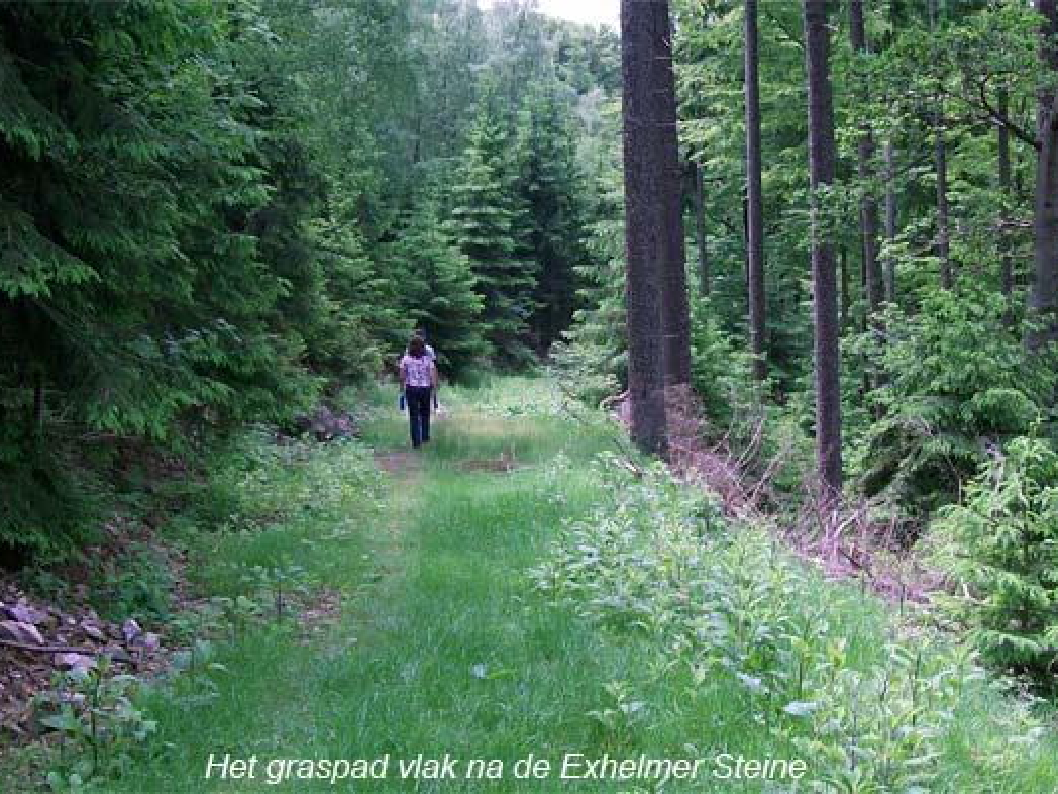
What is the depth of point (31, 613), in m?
5.543
